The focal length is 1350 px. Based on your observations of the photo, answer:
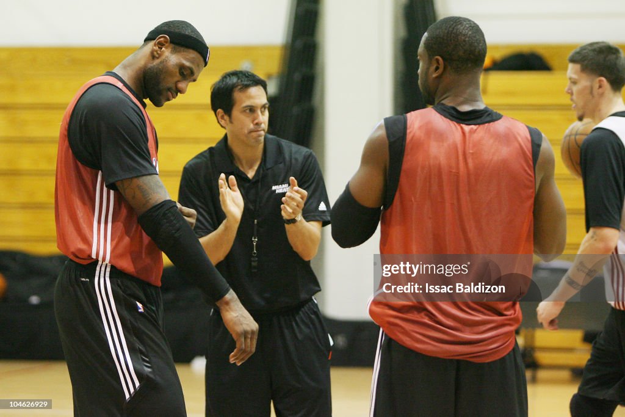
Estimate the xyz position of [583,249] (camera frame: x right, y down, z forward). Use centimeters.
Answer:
(117, 18, 585)

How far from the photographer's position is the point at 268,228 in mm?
6023

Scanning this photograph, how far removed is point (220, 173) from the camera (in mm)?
6137

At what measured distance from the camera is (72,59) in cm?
1462

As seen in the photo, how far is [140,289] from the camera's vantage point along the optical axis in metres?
4.75

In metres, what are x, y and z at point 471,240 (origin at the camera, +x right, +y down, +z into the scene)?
(0.48, 0.10, 4.12)

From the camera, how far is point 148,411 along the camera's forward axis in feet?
14.9

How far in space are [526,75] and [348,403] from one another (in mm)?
4251

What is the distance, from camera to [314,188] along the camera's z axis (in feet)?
20.5

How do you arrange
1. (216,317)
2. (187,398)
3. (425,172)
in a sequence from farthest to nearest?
1. (187,398)
2. (216,317)
3. (425,172)

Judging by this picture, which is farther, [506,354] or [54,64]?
[54,64]

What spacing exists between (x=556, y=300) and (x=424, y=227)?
2098 mm

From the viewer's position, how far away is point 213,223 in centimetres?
607

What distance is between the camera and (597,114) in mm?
6469

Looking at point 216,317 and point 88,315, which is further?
point 216,317

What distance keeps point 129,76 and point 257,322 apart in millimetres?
1410

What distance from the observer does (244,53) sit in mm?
14383

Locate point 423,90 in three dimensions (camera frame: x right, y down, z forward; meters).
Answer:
(0.37, -0.39, 4.48)

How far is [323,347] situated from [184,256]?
1633 millimetres

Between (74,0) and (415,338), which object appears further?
(74,0)

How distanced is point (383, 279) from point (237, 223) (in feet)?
5.14

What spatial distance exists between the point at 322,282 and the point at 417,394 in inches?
384

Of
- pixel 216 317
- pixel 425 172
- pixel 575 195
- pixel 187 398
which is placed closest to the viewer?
pixel 425 172
